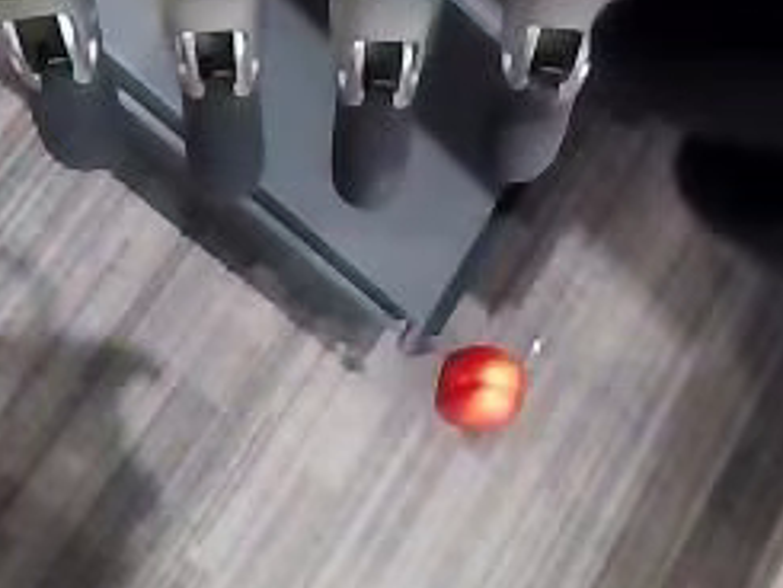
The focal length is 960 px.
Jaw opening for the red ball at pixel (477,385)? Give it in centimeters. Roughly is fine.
7 cm

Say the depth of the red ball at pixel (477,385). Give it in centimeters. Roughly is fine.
71 cm

